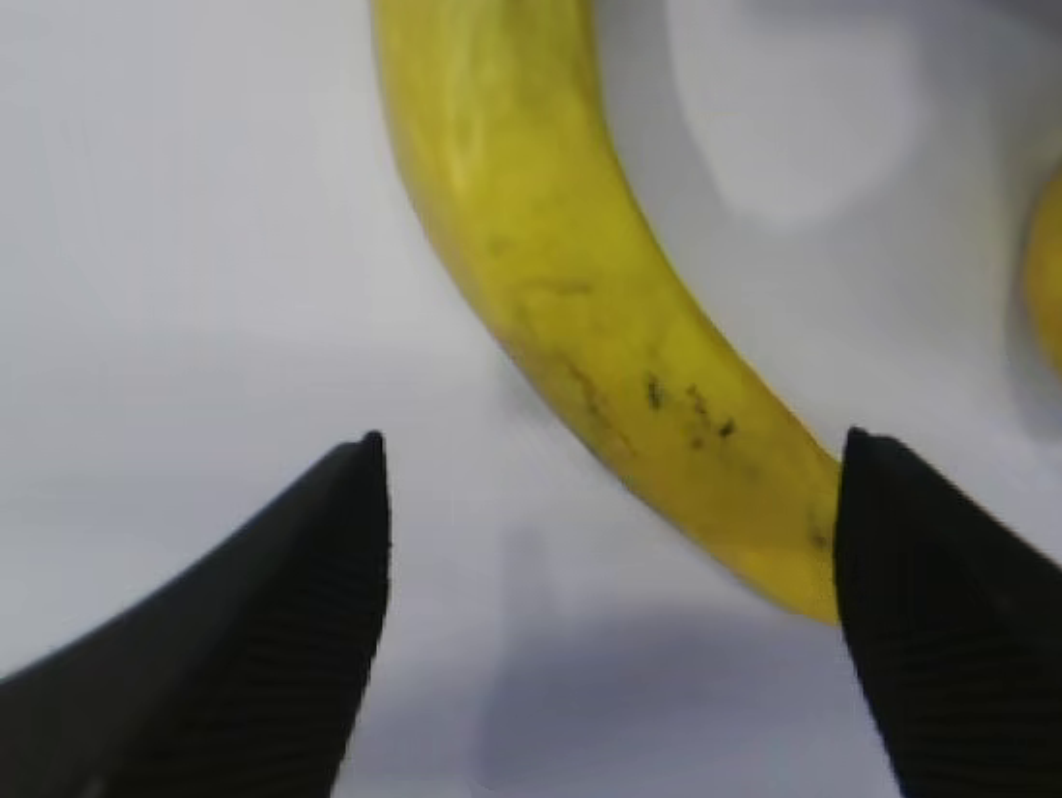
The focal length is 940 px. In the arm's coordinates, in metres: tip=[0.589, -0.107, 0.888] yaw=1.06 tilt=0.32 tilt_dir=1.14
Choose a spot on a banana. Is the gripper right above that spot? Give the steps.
Banana: at (562, 259)
Where the gripper would land: (530, 364)
Offset right in the image ~ 0.006 m
Offset up in the image ~ 0.017 m
Image right, in the arm's axes = (cos(yaw), sin(yaw)) = (cos(1.06), sin(1.06)) = (0.489, 0.872)
Image up, in the arm's axes = (-sin(yaw), cos(yaw)) = (-0.872, 0.489)
Move = offset right * image right + offset up * image up = 0.006 * (0.489, 0.872) + 0.017 * (-0.872, 0.489) = (-0.012, 0.014) m
New position = tip + move = (0.589, -0.107) + (-0.012, 0.014) = (0.577, -0.093) m
Length of the move = sqrt((-0.012)**2 + 0.014**2) = 0.018 m
Lined up (within 0.02 m)? 0.018 < 0.02, so yes
